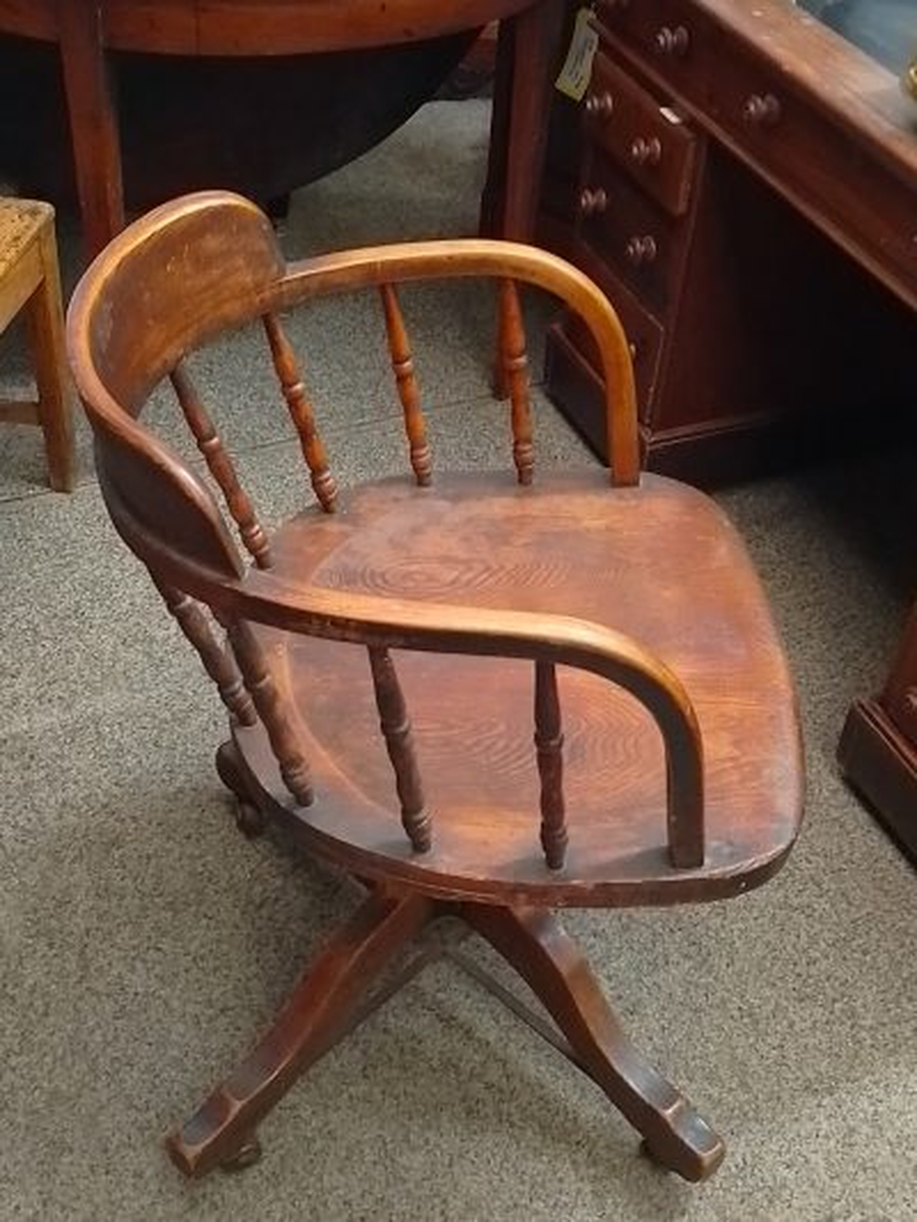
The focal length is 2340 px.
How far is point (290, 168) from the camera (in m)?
3.108
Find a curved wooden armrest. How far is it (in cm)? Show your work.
Location: (510, 645)
Endpoints: (253, 572), (698, 741)
Size in pixels = √((698 - 253)² + (741 - 572)²) = 476 px
True size ≈ 34.6 cm
Distance from the camera = focal length · true size / size in pixels = 2340 · 34.6 / 476 = 170.1 cm
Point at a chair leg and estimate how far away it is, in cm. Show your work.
Location: (299, 1032)
Endpoints: (186, 1172), (411, 895)
Size in pixels = √((411 - 186)² + (1172 - 895)²) = 357 px
True size ≈ 32.2 cm
Distance from the camera = focal length · true size / size in pixels = 2340 · 32.2 / 357 = 211.1 cm
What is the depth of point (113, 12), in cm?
247.4
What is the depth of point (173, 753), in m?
2.521
